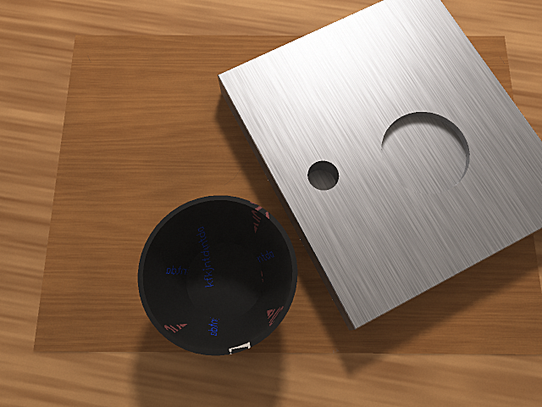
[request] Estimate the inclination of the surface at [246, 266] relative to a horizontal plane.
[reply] 0 deg
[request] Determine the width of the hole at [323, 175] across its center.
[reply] 1.8 centimetres
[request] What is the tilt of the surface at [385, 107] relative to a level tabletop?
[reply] 0 deg
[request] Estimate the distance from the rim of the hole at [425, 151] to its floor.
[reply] 0.6 centimetres
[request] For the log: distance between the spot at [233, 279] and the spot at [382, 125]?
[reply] 12.7 centimetres
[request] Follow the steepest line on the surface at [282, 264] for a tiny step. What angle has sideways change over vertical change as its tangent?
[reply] 23 deg
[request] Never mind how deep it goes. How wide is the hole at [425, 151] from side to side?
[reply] 5.2 centimetres
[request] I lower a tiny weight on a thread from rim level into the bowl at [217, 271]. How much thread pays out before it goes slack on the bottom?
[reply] 3.6 centimetres
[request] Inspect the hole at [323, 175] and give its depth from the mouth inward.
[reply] 1.6 centimetres
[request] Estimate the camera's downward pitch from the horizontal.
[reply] 74 deg
